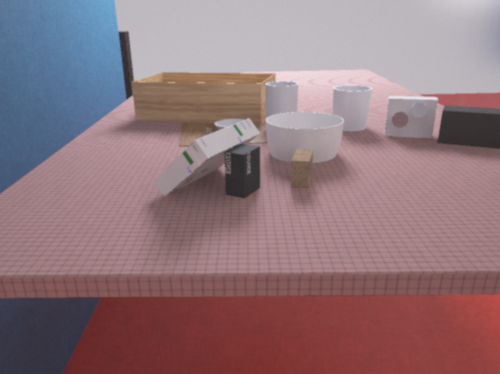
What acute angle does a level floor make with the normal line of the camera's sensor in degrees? 21°
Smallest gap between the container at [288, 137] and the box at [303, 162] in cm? 4.8 cm
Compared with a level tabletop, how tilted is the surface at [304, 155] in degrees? 0°
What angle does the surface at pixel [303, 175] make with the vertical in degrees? 0°
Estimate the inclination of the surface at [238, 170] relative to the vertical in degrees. 0°
